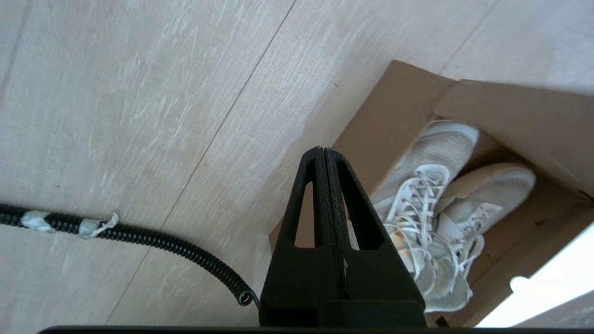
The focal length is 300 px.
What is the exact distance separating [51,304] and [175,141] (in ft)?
1.058

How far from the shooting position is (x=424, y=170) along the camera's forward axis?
334 millimetres

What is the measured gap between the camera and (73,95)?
12.07 inches

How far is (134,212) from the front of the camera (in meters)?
0.383

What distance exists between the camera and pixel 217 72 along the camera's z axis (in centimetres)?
32.0

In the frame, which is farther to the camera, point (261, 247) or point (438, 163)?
point (261, 247)

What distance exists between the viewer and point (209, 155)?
365 mm

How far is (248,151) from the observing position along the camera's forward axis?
0.370 m

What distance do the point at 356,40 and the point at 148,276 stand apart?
1.440ft

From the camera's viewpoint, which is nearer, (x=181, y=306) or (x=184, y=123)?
(x=184, y=123)

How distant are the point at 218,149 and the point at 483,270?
425 mm

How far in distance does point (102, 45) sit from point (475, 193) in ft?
1.460

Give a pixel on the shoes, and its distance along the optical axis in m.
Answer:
[418, 186], 0.337 m

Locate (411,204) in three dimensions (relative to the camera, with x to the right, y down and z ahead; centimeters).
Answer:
(13.2, 3.8, 34.2)

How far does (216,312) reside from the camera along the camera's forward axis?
52.6cm

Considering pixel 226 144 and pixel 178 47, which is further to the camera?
pixel 226 144

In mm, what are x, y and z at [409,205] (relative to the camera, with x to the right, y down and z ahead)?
(129, 39, 342)

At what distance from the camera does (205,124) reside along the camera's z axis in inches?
13.60
